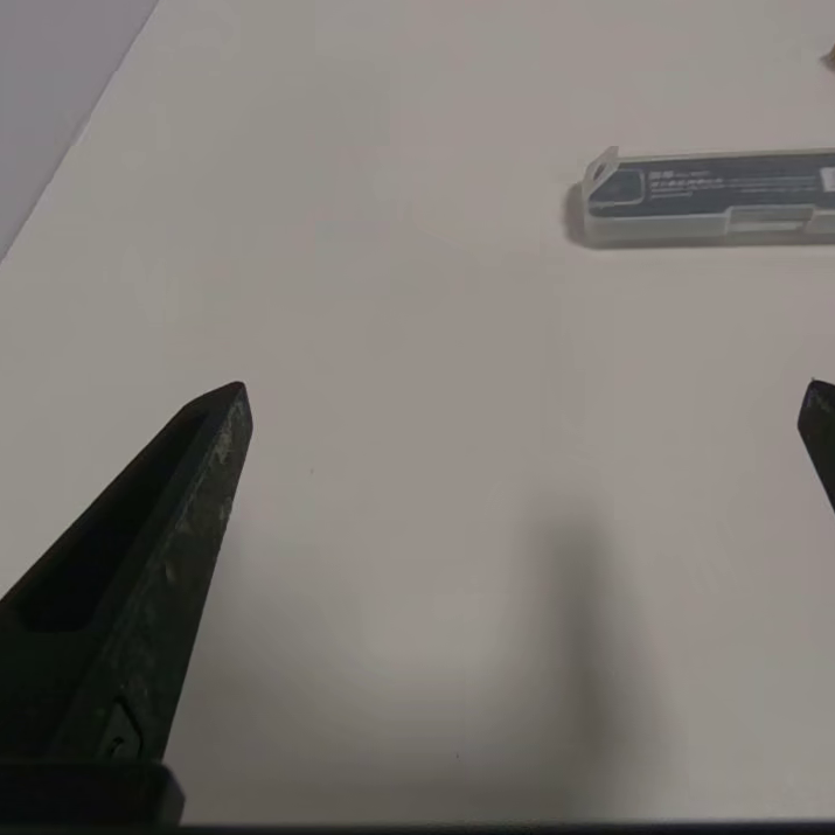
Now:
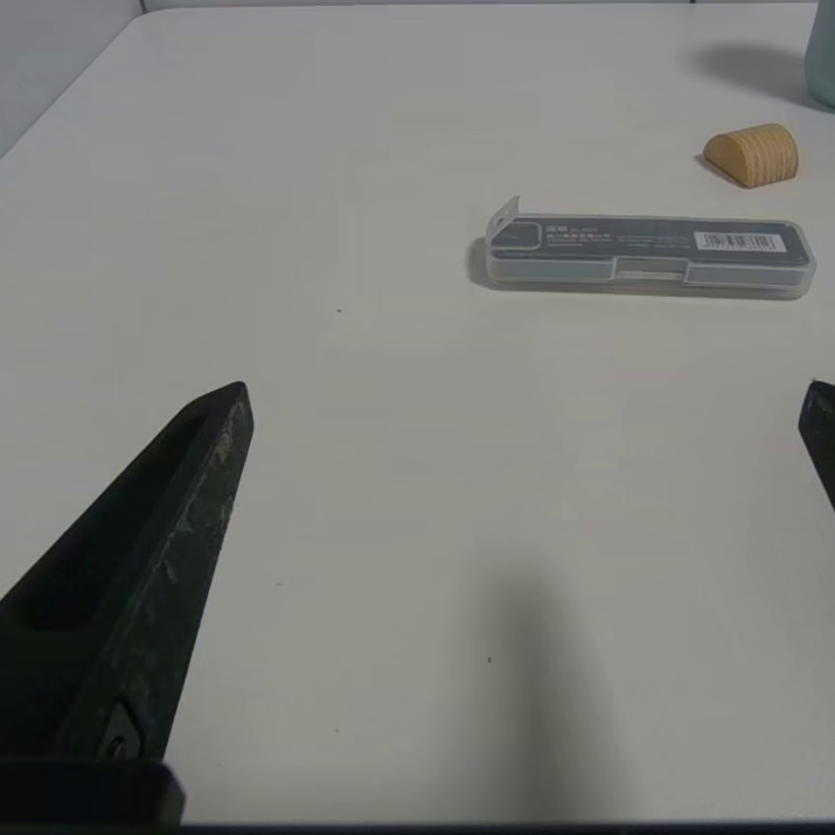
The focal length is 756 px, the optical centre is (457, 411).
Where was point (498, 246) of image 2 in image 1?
[596, 203]
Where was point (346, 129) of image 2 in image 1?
[424, 56]
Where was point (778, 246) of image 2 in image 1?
out of view
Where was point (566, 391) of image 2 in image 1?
[675, 371]
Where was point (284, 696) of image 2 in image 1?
[397, 717]
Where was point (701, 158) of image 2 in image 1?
[828, 58]
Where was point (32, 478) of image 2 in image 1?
hidden
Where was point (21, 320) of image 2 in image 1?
[119, 311]
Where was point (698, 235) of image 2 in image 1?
[827, 172]
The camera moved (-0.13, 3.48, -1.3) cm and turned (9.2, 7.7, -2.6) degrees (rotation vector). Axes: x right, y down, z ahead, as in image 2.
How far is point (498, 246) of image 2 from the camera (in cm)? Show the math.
Same point in image 1: (596, 203)
Lens distortion: small
With the camera's turn undone = (596, 203) rotated by (-9.2, -7.7, 2.6) degrees = (496, 335)
Disparity in y = 335 - 246 = 89 px
Pixels from centre = 335 - 411 = -76 px
Depth = (focal length * move down - pixels from centre * move ahead) / disparity = (756 * 3.48 - (-76) * (-1.3)) / 89 = (2630.88 - 98.8) / 89 = 2532.08 / 89 = 28.5 cm
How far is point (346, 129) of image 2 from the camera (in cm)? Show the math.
Same point in image 1: (424, 56)
Lens distortion: small
With the camera's turn undone = (424, 56) rotated by (-9.2, -7.7, 2.6) degrees = (339, 188)
Disparity in y = 188 - 129 = 59 px
Pixels from centre = 188 - 411 = -223 px
Depth = (focal length * move down - pixels from centre * move ahead) / disparity = (756 * 3.48 - (-223) * (-1.3)) / 59 = (2630.88 - 289.9) / 59 = 2340.98 / 59 = 39.7 cm
